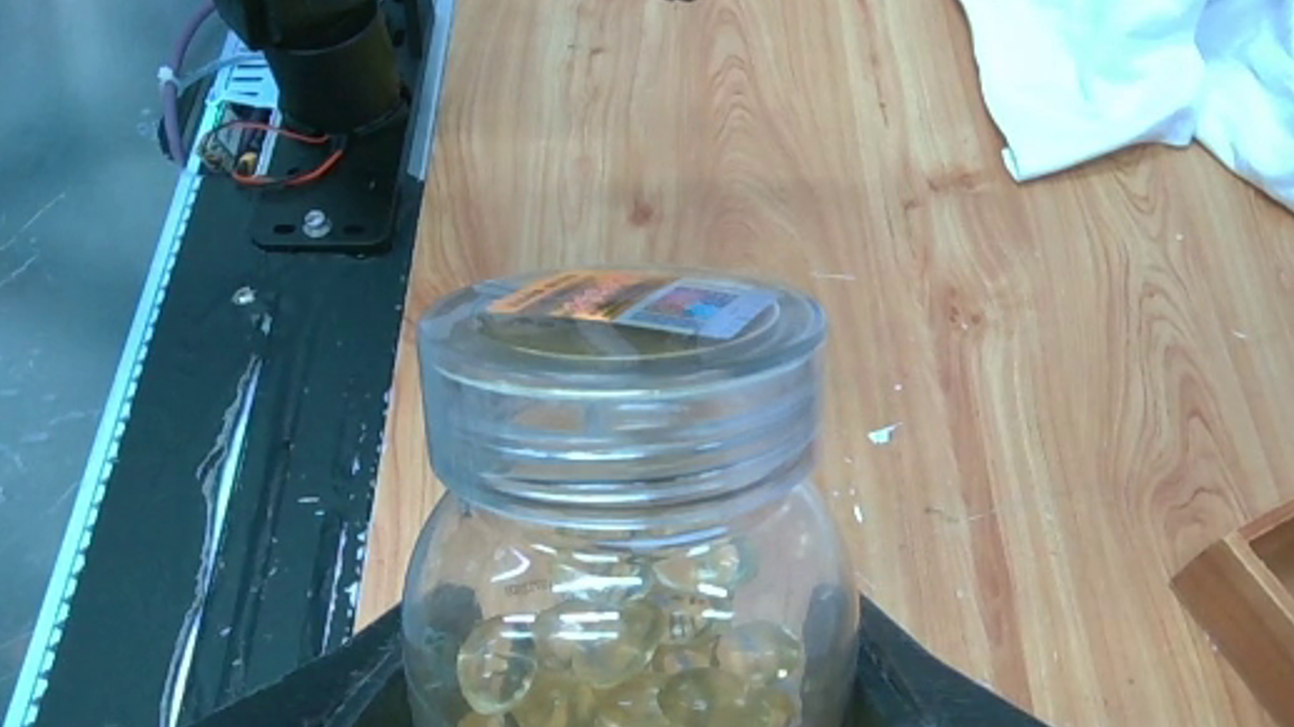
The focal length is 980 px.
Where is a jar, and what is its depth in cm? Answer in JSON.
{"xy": [630, 593], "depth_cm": 8.4}
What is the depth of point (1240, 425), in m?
0.447
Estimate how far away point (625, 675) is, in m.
0.084
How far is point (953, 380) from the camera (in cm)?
45.7
